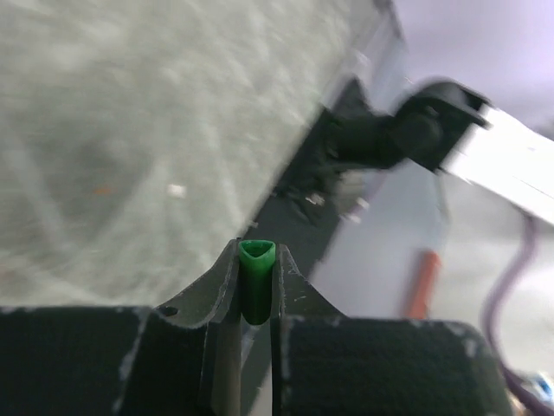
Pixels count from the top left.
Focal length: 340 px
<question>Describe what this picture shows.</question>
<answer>A dark two-fingered gripper holds a small green object above a blurry grey-green surface, with a black and white device and a purplish cable out of focus in the background.</answer>
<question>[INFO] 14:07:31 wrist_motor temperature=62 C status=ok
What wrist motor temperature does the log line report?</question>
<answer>The log reports a wrist motor temperature of 62 C.</answer>
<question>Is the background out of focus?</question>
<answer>Yes, the background is blurry.</answer>
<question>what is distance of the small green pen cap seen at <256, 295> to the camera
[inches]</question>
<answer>3.5</answer>
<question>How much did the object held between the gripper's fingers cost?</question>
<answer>Can't tell from the photo.</answer>
